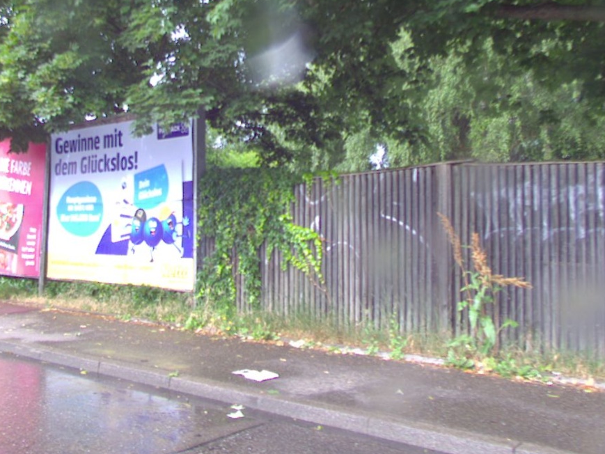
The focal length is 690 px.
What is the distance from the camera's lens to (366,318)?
26.9 feet

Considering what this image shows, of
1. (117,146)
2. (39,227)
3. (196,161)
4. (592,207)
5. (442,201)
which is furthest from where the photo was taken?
(39,227)

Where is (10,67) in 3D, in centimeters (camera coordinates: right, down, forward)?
(-367, -195, 829)

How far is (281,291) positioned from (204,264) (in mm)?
1247

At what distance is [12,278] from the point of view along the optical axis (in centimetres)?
1215

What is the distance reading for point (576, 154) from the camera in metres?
29.2

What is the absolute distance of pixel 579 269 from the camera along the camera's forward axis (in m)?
6.96

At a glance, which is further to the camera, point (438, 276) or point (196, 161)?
point (196, 161)

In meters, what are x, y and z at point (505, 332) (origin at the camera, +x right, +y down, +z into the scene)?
(1.91, 0.98, 7.04)

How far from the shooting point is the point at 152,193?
10.1 m

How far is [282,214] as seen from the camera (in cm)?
888

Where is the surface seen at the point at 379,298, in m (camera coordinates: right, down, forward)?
(0.85, 0.79, 8.16)

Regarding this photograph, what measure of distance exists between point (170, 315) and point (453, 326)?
373cm

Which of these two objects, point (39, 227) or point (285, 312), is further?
point (39, 227)

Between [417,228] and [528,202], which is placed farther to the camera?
[417,228]

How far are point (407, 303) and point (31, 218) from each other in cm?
725

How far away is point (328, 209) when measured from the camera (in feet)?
28.1

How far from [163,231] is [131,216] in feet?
2.44

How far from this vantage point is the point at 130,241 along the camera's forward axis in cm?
1038

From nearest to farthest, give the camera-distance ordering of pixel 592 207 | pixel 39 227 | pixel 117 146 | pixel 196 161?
pixel 592 207
pixel 196 161
pixel 117 146
pixel 39 227

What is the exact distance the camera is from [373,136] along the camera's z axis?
10873 mm

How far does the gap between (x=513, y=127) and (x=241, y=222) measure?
1965cm

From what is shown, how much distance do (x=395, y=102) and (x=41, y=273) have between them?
6.49m
